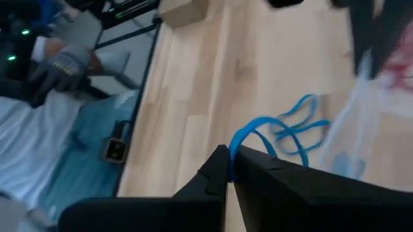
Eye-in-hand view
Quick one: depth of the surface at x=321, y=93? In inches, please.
11.5
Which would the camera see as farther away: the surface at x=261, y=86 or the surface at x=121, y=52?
surface at x=121, y=52
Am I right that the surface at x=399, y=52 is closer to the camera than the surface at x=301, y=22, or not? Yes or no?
Yes.
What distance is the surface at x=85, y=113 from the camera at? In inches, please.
27.0
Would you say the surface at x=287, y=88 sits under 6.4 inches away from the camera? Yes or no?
No.
